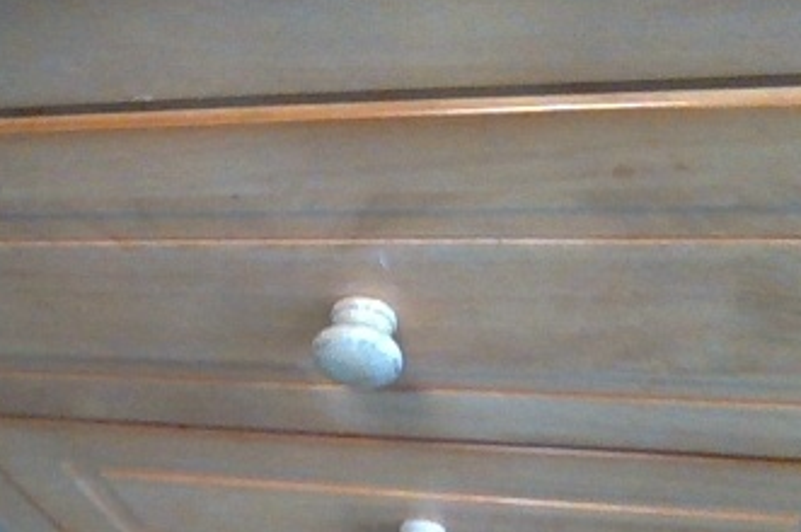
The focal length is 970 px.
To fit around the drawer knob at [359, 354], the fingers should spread 2.3 cm.
